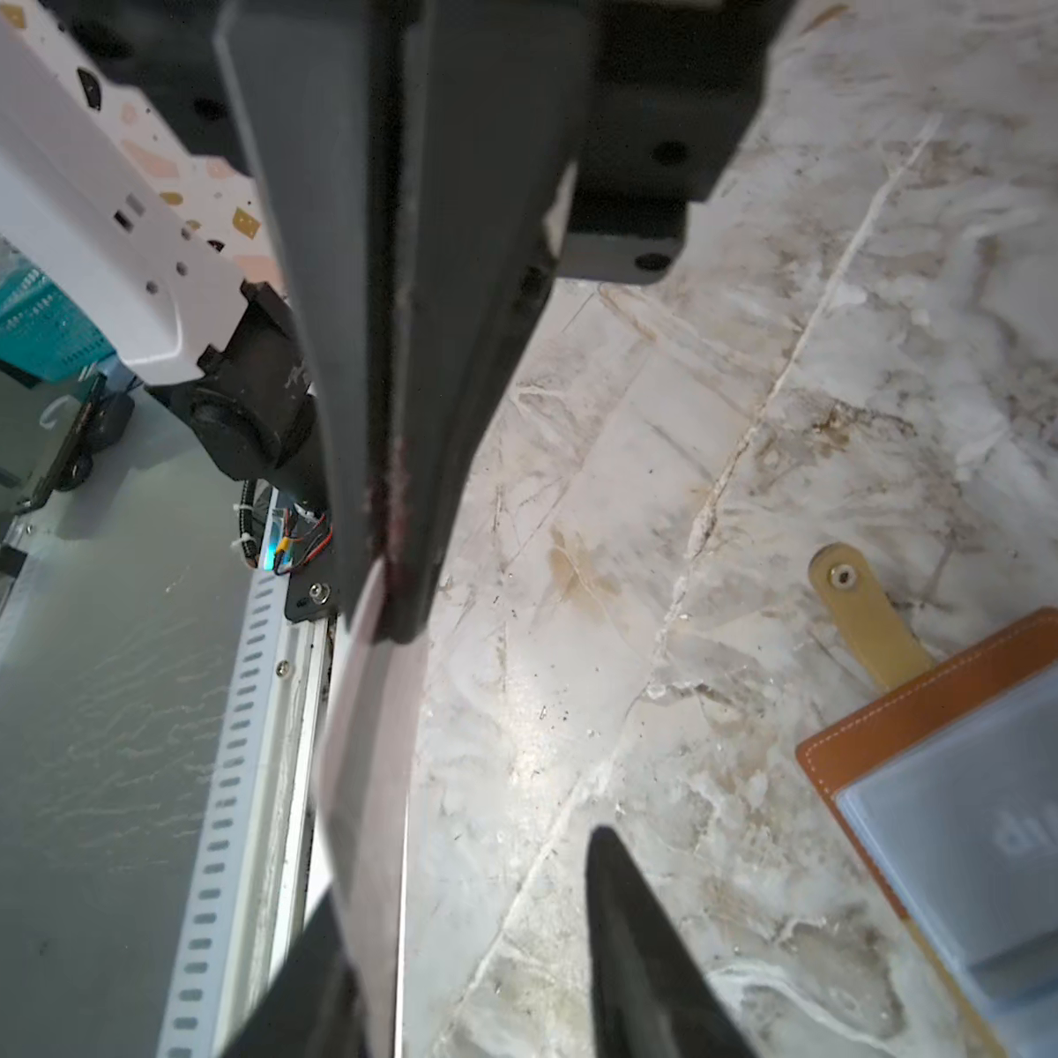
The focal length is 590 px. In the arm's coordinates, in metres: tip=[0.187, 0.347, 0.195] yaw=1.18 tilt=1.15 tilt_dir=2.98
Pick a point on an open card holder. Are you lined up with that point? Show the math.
Open card holder: pixel (937, 706)
Going straight down, the gripper lands at: (700, 929)
Error right in the image ~ 0.099 m
Error up in the image ~ 0.059 m
Image right, in the arm's axes = (cos(yaw), sin(yaw)) = (cos(1.18), sin(1.18)) = (0.381, 0.925)
Image up, in the arm's axes = (-sin(yaw), cos(yaw)) = (-0.925, 0.381)
Move = error right * image right + error up * image up = 0.099 * (0.381, 0.925) + 0.059 * (-0.925, 0.381) = (-0.017, 0.114) m
Target = tip + move = (0.187, 0.347) + (-0.017, 0.114) = (0.170, 0.461) m
Length of the move = sqrt((-0.017)**2 + 0.114**2) = 0.115 m
Lined up (within 0.02 m)? 0.115 >= 0.02, so no
